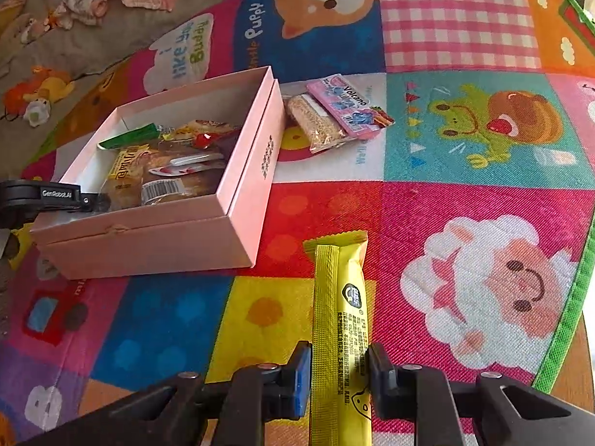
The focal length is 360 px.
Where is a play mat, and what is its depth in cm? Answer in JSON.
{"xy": [479, 169], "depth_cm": 28.6}
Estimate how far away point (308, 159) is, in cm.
32.2
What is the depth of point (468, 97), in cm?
34.9
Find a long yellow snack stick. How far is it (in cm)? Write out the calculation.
Pixel: (341, 305)
Opposite edges: (311, 341), (369, 340)
Apparent size = sqrt((369 - 311)**2 + (341 - 340)**2) = 58 px
Real size ~ 2.0 cm
Distance = focal length * real size / apparent size = 360 * 2.0 / 58 = 12.4 cm
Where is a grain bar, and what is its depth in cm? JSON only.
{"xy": [312, 123], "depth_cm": 32.0}
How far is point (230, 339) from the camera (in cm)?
22.3
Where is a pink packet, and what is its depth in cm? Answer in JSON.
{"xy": [347, 104], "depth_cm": 33.5}
